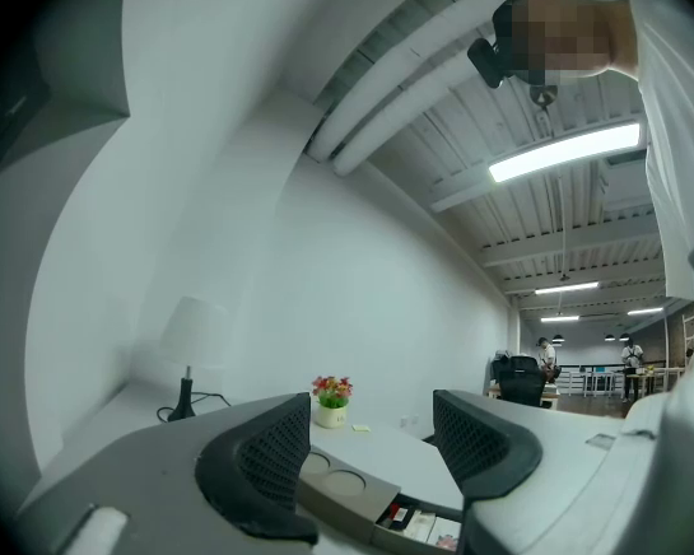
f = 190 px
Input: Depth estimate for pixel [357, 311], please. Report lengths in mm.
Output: 1425 millimetres
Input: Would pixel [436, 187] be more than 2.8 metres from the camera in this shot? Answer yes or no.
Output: no
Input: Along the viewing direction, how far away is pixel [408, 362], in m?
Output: 1.630 metres
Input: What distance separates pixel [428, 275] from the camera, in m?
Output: 2.006 metres
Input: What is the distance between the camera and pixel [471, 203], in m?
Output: 2.138 metres
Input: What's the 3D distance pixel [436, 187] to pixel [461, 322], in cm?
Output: 179.6 centimetres
